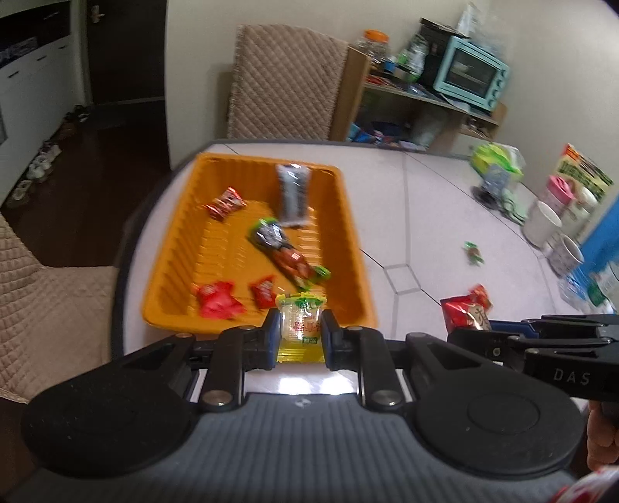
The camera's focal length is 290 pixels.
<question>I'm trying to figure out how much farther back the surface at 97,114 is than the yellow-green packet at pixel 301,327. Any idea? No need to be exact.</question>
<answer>About 192 cm</answer>
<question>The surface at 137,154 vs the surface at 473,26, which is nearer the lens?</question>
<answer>The surface at 473,26</answer>
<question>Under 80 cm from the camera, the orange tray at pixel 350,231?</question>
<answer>Yes</answer>
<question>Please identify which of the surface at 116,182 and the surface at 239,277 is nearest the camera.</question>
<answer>The surface at 239,277</answer>
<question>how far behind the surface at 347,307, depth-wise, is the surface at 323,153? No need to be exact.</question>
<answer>About 29 cm</answer>
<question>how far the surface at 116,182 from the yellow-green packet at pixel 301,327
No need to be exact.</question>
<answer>About 182 cm</answer>
